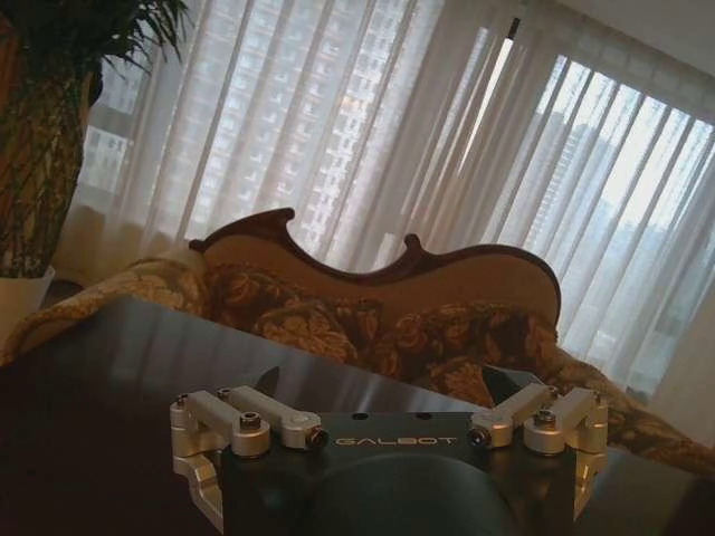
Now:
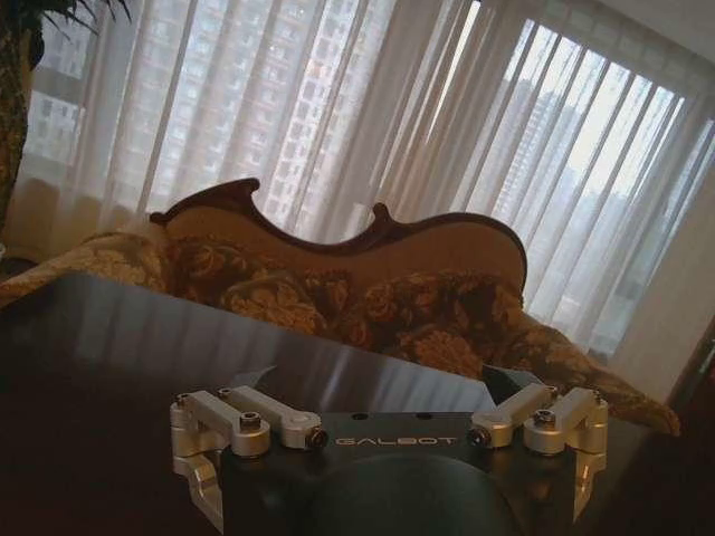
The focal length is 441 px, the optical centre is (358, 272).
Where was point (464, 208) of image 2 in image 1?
[495, 240]
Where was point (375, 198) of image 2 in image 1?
[407, 229]
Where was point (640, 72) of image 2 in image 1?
[677, 105]
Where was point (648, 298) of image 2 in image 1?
[691, 336]
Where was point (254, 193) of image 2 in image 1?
[288, 222]
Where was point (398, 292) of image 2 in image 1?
[428, 322]
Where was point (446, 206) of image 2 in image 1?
[477, 237]
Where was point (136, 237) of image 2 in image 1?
[176, 263]
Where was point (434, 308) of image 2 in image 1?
[465, 340]
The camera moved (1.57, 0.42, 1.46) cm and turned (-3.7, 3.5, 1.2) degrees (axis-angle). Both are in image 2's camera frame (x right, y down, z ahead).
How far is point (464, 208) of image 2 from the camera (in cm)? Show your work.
In image 1: (495, 240)
Lens distortion: small
With the camera's turn undone = (495, 240) rotated by (3.7, -3.5, -1.2) degrees = (466, 209)
Parallax in x = 466 − 464 = 2 px, too small to triangulate
Depth by eye ≈ 265.2 cm
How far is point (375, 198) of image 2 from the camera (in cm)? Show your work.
In image 1: (407, 229)
Lens distortion: small
With the camera's turn undone = (407, 229) rotated by (3.7, -3.5, -1.2) degrees = (379, 200)
Parallax in x = 379 − 375 = 4 px, too small to triangulate
Depth by eye ≈ 252.9 cm
